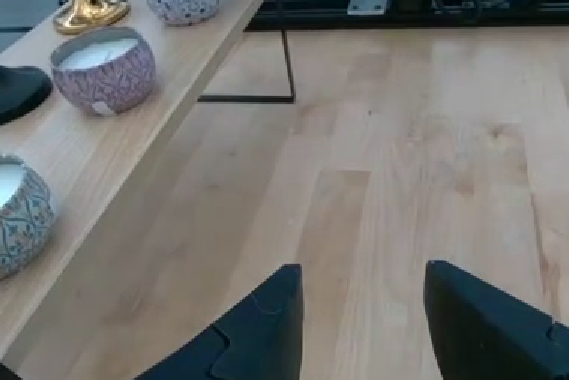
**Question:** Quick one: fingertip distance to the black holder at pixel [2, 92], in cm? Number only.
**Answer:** 32.1

